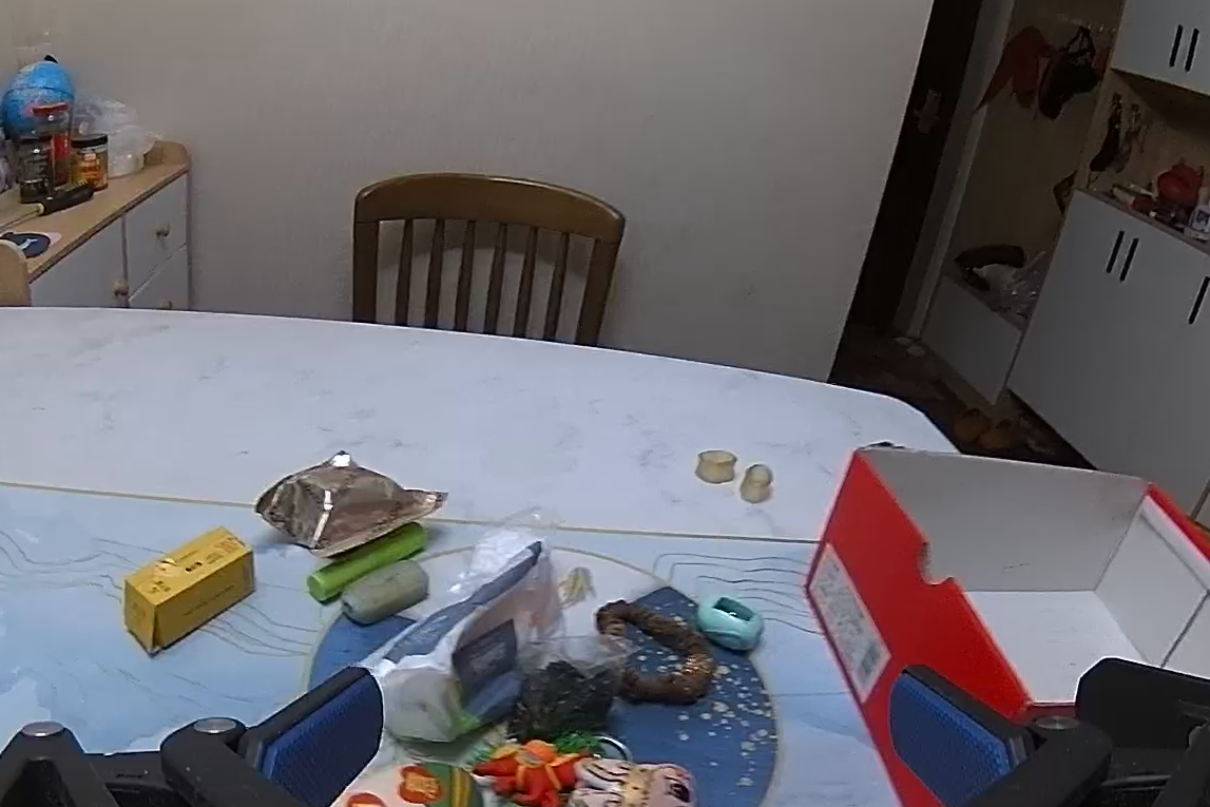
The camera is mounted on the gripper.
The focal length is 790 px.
Moving your eyes downward from the top of the picture, which do you hit first: the orange carrot-like charm or the grey-green bar? The grey-green bar.
Is more or less of the grey-green bar found on the photo's left half than on its right half? More.
If you scanned the image starting at its left edge, which would you reach last, the orange carrot-like charm or the crumpled foil packet at (345, 506)? The orange carrot-like charm.
If the robot shifts sideways to the camera's left, does it go away from or toward the yellow box at (188, 587)? Toward.
To find the crumpled foil packet at (345, 506) in a copy of this photo flipped top-to-bottom, should you look on the left or right? Left.
